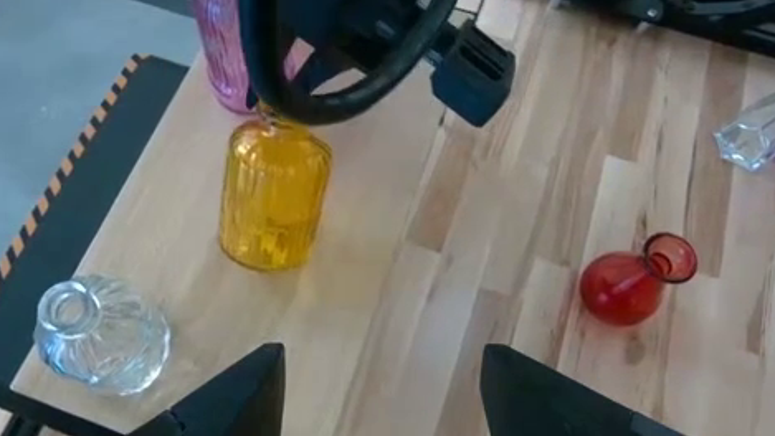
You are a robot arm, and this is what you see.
gripper-frame offset to the pink vase at (215,12)	8.7 cm to the left, 9.5 cm up and 25.8 cm forward
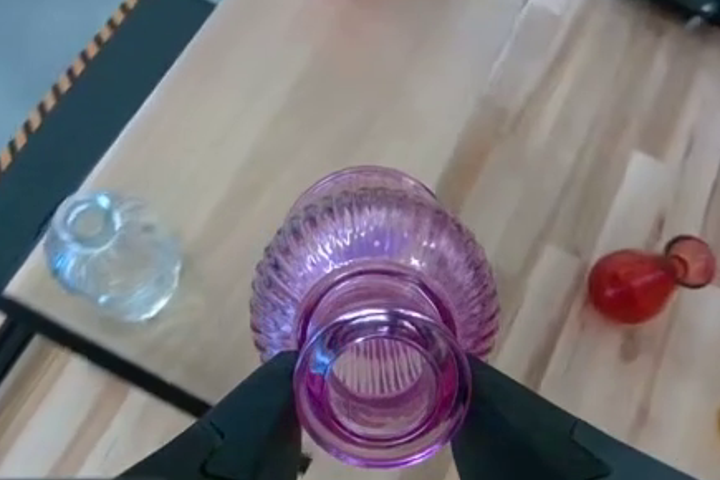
gripper-frame offset to the pink vase at (374,298)	0.2 cm to the left, 1.9 cm up and 0.3 cm back
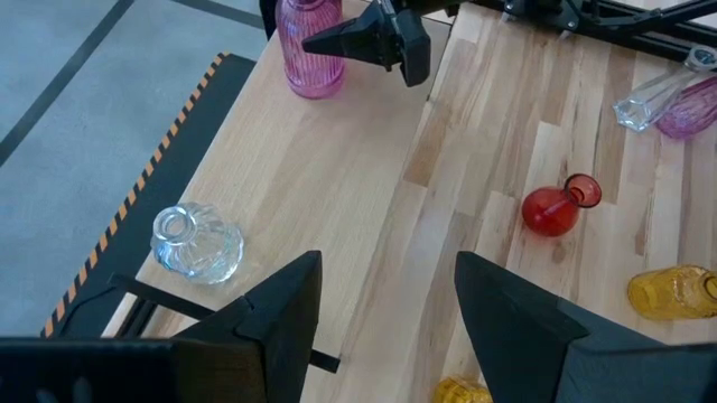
gripper-frame offset to the pink ribbed vase at (315,71)	5.7 cm to the left, 5.7 cm up and 29.3 cm forward
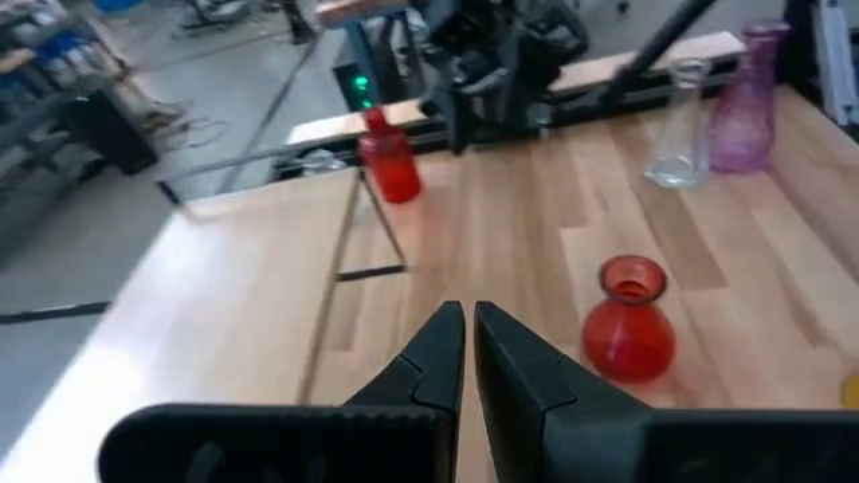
gripper-frame offset to the red vase at (627,334)	13.0 cm to the right, 11.2 cm down and 17.5 cm forward
